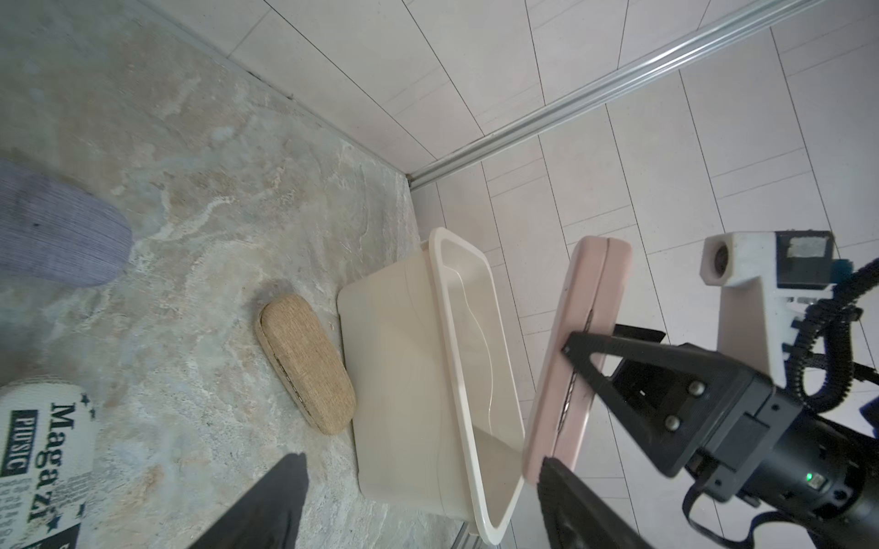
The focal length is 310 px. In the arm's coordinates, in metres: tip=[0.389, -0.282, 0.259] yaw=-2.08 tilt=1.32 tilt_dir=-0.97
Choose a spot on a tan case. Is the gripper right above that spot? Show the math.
Tan case: pixel (300, 351)
Going straight down, the gripper lands at: (99, 484)
Offset right in the picture ≈ 0.102 m
Offset up in the picture ≈ 0.115 m
Picture right, in the arm's axes = (cos(yaw), sin(yaw)) = (cos(-2.08), sin(-2.08)) = (-0.487, -0.873)
Picture up, in the arm's axes = (-sin(yaw), cos(yaw)) = (0.873, -0.487)
Move = offset right × picture right + offset up × picture up = 0.102 × (-0.487, -0.873) + 0.115 × (0.873, -0.487) = (0.051, -0.145) m
Goal = tip + move = (0.389, -0.282) + (0.051, -0.145) = (0.440, -0.427) m
Distance to move = √(0.051² + (-0.145)²) = 0.154 m
Lined up (within 0.02 m)? 0.154 ≥ 0.02, so no
